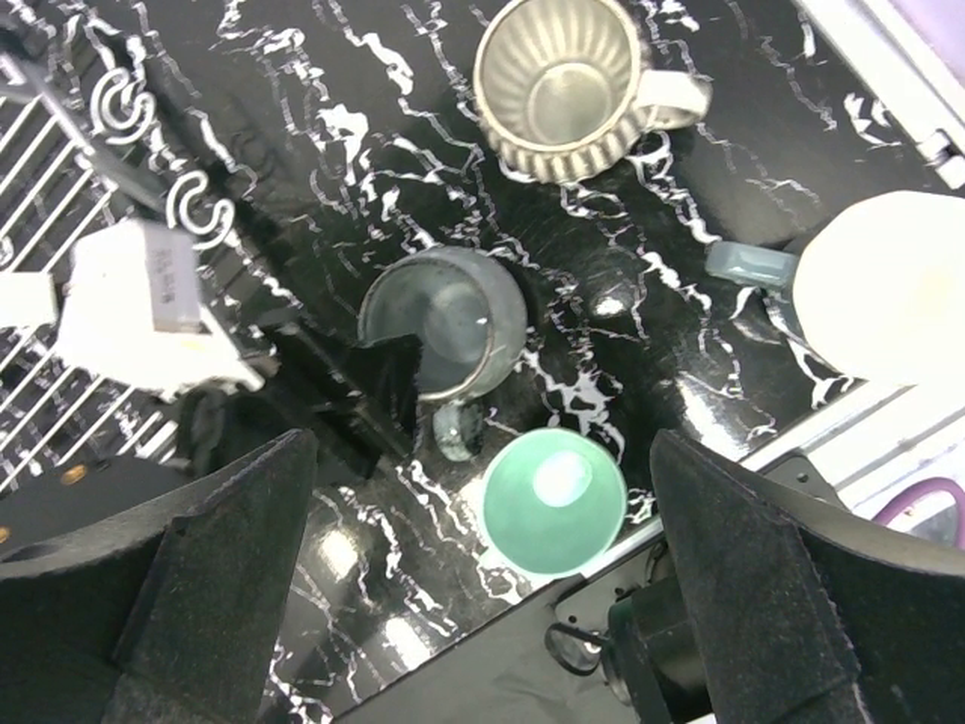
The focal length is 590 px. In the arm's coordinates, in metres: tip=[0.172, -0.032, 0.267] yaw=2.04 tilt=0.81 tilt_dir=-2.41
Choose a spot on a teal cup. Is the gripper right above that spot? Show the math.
Teal cup: at (554, 489)
Going straight down, the gripper lands at: (586, 362)
Error right in the image ≈ -0.020 m
Error up in the image ≈ -0.088 m
Image right, in the arm's axes = (cos(yaw), sin(yaw)) = (cos(2.04), sin(2.04)) = (-0.452, 0.892)
Image up, in the arm's axes = (-sin(yaw), cos(yaw)) = (-0.892, -0.452)
Move = error right × image right + error up × image up = -0.020 × (-0.452, 0.892) + (-0.088) × (-0.892, -0.452) = (0.088, 0.022) m
Target = tip + move = (0.172, -0.032) + (0.088, 0.022) = (0.260, -0.010) m
Distance to move = √(0.088² + 0.022²) = 0.091 m
Lined up (within 0.02 m)? 0.091 ≥ 0.02, so no
